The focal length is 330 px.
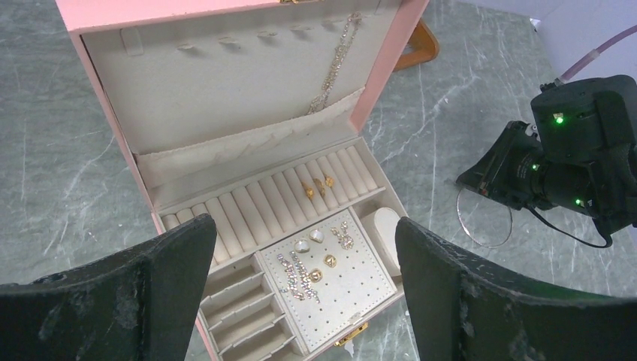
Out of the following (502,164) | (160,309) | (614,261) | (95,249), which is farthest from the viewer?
(614,261)

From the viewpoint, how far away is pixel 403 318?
395 mm

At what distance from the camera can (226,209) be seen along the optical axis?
30.3 centimetres

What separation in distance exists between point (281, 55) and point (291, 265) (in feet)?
0.583

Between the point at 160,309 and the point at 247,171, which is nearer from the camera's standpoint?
the point at 160,309

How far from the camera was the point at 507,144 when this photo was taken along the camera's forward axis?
0.394 metres

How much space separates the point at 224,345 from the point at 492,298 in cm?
24.7

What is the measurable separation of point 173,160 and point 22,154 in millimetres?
195

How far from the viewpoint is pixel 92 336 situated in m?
0.068

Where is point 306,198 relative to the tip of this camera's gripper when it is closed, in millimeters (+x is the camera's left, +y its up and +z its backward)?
(5, 1, -185)

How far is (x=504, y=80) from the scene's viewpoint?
639mm

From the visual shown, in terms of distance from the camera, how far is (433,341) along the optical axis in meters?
0.100

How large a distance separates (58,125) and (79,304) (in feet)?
1.209

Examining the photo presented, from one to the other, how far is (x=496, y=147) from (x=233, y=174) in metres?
0.333

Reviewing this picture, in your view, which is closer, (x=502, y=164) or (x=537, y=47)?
(x=502, y=164)

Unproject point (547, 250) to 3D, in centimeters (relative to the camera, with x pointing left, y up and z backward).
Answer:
(-37.1, -11.0, -51.7)

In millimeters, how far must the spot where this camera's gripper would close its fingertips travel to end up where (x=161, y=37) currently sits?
125

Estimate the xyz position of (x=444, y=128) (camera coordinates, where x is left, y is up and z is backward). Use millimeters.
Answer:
(-210, 90, -535)

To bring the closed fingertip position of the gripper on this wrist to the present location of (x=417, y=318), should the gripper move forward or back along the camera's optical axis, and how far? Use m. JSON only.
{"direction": "back", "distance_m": 0.033}

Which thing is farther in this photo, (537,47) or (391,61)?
(537,47)

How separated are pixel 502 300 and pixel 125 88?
0.207 metres

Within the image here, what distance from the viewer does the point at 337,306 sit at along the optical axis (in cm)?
29.4

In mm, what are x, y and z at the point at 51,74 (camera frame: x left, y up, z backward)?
(296, 120, -357)

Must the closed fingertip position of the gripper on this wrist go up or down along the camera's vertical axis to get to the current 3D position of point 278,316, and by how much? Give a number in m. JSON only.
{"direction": "down", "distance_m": 0.100}

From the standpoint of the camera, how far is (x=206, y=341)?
25.0 cm

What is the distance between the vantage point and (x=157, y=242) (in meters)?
0.104

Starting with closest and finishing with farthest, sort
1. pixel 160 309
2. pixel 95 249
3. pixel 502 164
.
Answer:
pixel 160 309, pixel 95 249, pixel 502 164
